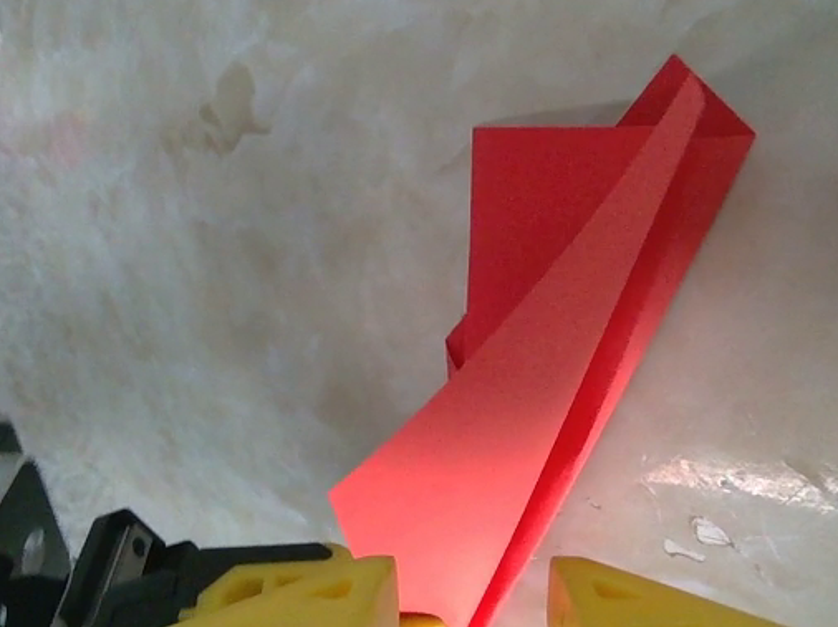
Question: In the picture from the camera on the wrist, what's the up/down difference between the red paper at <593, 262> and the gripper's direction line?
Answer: Up by 3.5 cm.

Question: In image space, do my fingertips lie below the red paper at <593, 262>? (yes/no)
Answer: Yes.

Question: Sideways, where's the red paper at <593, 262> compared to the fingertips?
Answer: Right by 2.1 cm.

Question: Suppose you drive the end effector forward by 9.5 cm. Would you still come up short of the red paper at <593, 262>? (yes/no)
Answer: No.

